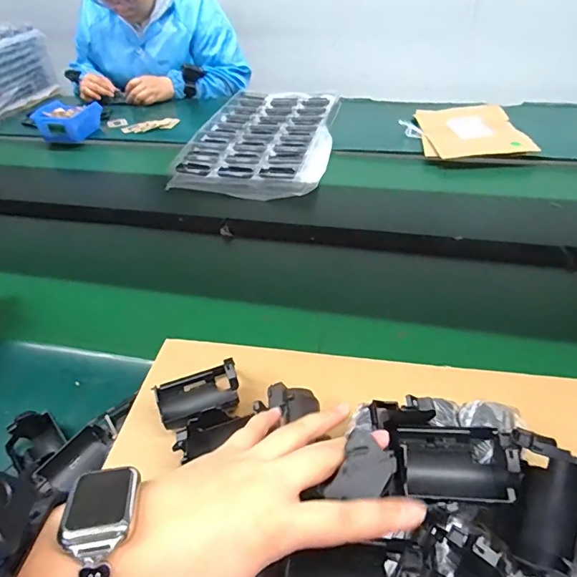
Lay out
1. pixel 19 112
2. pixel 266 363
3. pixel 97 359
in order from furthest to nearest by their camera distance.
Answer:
pixel 19 112 > pixel 97 359 > pixel 266 363

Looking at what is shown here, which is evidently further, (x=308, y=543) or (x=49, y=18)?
(x=49, y=18)

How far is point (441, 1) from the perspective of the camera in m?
2.337

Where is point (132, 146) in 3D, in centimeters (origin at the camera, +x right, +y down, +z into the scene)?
(-41.5, -37.9, 119.4)

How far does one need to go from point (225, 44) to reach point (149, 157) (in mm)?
510

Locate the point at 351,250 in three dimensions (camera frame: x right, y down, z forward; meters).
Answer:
(0.111, -0.067, 0.784)

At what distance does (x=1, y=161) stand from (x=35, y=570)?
130.9 cm

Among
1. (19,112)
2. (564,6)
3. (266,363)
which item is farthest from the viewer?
(564,6)

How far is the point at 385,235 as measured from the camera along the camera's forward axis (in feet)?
2.503

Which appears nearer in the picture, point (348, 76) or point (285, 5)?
point (285, 5)

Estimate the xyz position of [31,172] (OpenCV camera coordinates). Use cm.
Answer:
(-70.5, -31.7, 122.9)

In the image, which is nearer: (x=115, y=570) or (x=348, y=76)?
(x=115, y=570)

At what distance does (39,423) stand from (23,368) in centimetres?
8.4

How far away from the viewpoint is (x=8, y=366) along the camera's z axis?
0.537 metres

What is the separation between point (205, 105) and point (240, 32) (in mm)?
1389

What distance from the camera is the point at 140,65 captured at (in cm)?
142.6

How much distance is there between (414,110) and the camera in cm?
118.9

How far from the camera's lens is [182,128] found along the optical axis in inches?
56.78

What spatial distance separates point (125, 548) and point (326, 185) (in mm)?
807

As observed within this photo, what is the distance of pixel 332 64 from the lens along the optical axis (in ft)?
8.715

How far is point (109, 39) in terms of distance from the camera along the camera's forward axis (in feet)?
4.712

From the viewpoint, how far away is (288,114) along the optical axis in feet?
3.836

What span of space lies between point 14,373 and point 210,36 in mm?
1242
